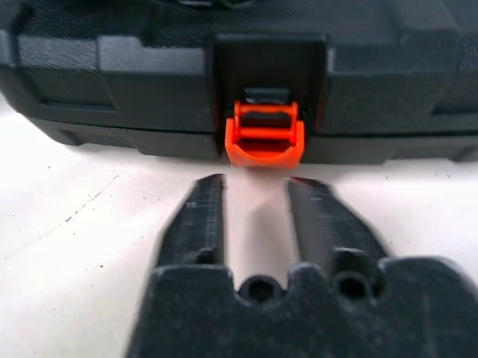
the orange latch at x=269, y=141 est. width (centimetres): 2.8
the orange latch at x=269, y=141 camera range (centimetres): 11.3
